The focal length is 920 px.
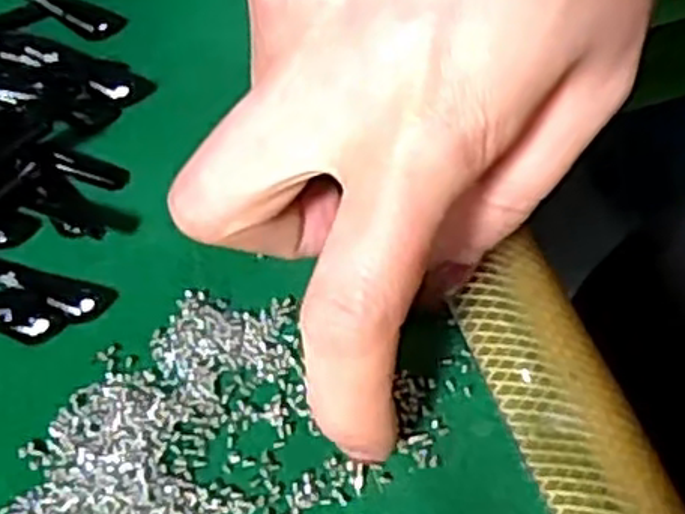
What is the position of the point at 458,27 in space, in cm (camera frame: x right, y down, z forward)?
(2.1, -4.2, 16.8)

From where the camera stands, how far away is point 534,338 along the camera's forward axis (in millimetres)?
219

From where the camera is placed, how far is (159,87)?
0.26 m

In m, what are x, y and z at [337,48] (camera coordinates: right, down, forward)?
(-0.001, -0.039, 0.176)

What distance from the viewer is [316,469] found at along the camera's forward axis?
210mm

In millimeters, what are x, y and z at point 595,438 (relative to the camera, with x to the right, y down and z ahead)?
(58, 42, 209)

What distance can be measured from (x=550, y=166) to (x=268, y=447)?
0.295ft

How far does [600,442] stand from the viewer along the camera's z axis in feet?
0.69

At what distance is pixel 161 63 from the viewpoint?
26.2 cm

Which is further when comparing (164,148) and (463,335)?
(164,148)

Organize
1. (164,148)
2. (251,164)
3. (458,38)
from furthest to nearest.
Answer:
(164,148) → (251,164) → (458,38)

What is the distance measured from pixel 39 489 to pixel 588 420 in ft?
0.41

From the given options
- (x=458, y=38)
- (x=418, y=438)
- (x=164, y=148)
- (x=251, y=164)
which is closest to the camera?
(x=458, y=38)

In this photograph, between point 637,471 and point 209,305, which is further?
point 209,305

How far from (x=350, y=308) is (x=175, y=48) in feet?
0.42

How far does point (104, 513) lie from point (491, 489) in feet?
0.28

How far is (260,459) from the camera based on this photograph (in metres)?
0.21

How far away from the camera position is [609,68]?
185mm

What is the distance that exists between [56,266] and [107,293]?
16 millimetres

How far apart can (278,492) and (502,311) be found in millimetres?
68

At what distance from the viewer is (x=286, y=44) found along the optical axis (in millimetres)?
182

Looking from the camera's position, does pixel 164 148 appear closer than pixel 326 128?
No

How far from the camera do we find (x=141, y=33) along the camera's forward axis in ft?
0.88
